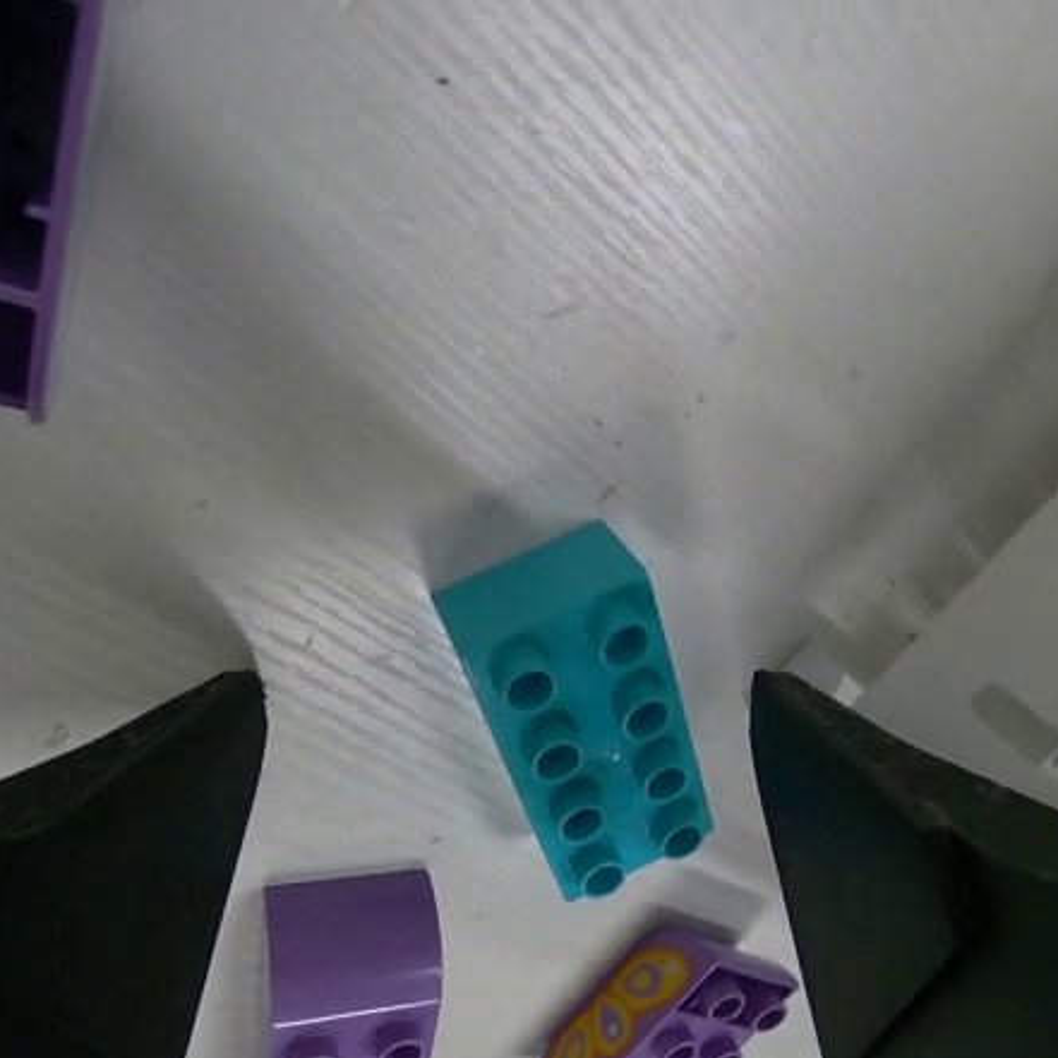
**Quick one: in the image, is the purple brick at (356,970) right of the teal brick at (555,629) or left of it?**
Left

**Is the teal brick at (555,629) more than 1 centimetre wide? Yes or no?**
Yes

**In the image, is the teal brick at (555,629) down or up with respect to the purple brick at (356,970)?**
Up

